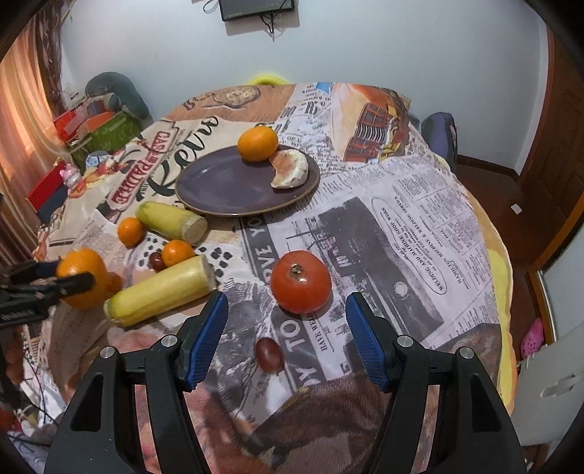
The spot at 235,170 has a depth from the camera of 12.6 inches.
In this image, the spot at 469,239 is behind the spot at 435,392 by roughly 3.6 inches.
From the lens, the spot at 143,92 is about 43.1 inches away.
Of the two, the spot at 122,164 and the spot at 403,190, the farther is the spot at 122,164.
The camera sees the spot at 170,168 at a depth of 13.9 inches.
